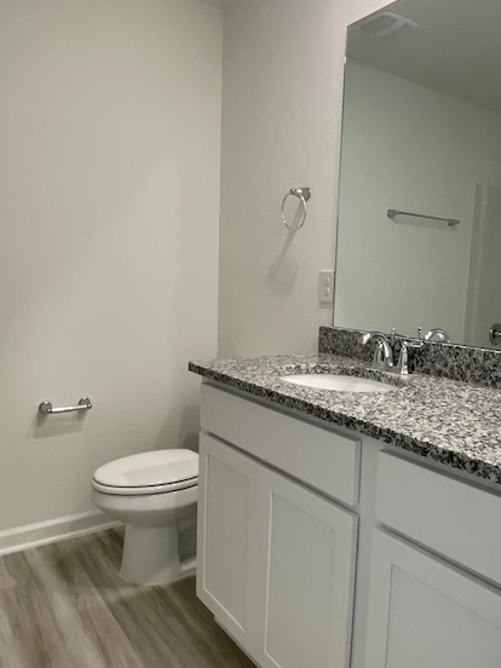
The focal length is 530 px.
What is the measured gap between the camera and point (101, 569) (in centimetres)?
207

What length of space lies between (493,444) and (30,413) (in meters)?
1.88

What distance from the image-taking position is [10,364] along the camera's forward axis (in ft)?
7.03

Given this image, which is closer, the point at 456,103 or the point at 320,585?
the point at 320,585

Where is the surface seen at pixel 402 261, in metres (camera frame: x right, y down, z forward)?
(0.50, -0.24, 1.69)

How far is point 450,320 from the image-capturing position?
1.50 m

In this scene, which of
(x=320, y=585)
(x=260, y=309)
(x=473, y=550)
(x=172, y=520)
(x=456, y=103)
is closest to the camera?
(x=473, y=550)

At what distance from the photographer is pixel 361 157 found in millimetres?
1795

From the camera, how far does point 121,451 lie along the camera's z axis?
2430 mm

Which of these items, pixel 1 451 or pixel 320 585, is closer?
pixel 320 585

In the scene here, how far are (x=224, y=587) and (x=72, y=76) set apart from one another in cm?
197

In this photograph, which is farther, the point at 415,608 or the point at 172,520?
the point at 172,520

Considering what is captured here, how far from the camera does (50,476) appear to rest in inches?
89.7

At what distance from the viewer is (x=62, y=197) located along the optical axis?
2.19 m

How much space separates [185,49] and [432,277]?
5.33 feet

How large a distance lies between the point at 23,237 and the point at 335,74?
4.37 feet

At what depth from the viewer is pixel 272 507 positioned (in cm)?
130

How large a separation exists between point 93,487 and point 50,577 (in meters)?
0.41

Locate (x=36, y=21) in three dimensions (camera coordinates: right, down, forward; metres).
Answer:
(-0.80, -1.19, 2.08)

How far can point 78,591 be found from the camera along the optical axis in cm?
192

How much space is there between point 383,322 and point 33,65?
1.64 meters

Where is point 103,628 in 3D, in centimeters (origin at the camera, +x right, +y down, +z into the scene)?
(-46, 94, 171)

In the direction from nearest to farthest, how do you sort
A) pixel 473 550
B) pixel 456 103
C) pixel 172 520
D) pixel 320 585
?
pixel 473 550
pixel 320 585
pixel 456 103
pixel 172 520
